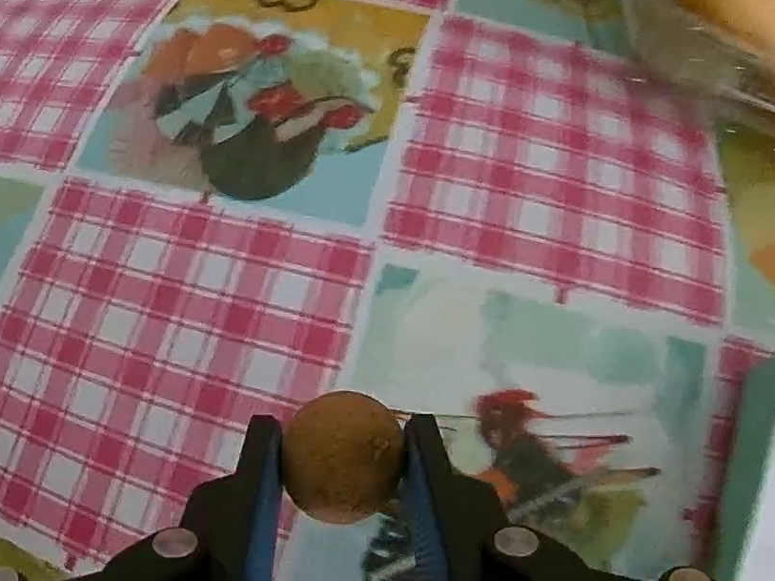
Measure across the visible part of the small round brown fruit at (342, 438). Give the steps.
Real size ≈ 2.7 cm
Edge pixels: (339, 523), (344, 391)
Size in pixels = √((344 - 339)² + (523 - 391)²) = 132 px
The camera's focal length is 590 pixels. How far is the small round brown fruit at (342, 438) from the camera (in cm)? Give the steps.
Distance from the camera = focal length · real size / size in pixels = 590 · 2.7 / 132 = 12.1 cm
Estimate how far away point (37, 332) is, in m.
0.19
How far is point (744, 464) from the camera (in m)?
0.14
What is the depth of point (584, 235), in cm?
18.9
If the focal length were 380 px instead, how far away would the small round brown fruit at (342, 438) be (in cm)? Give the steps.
Distance from the camera = focal length · real size / size in pixels = 380 · 2.7 / 132 = 7.8 cm
